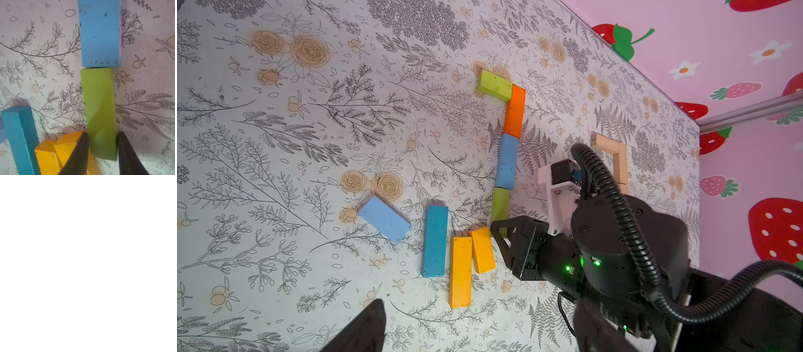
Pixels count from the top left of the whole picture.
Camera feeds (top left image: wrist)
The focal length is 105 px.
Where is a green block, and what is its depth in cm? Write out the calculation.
Pixel: (97, 101)
Edges: (96, 68), (104, 158)
Span in pixels = sqrt((104 - 96)**2 + (158 - 68)**2) = 90 px
Real span ~ 7.1 cm
Distance from the camera = focal length * real span / span in pixels = 105 * 7.1 / 90 = 8.3 cm
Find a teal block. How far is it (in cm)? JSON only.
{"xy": [19, 133], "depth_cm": 11.8}
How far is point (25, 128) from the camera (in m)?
0.118
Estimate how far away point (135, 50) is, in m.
0.080
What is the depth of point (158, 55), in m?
0.077
